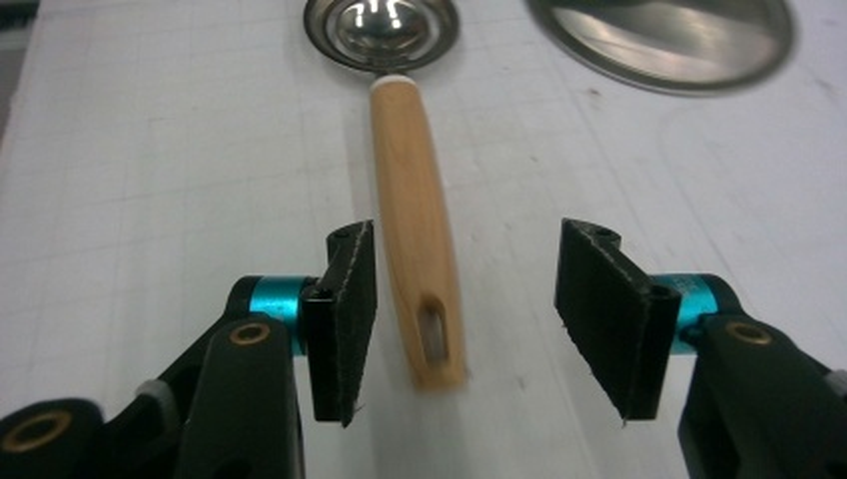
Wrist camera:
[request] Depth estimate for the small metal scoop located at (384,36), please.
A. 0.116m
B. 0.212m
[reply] B. 0.212m
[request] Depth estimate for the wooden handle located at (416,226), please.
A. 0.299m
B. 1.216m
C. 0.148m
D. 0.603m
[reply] C. 0.148m
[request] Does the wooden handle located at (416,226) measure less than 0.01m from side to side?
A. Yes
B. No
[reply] B. No
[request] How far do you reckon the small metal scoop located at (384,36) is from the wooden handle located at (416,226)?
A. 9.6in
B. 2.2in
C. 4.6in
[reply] C. 4.6in
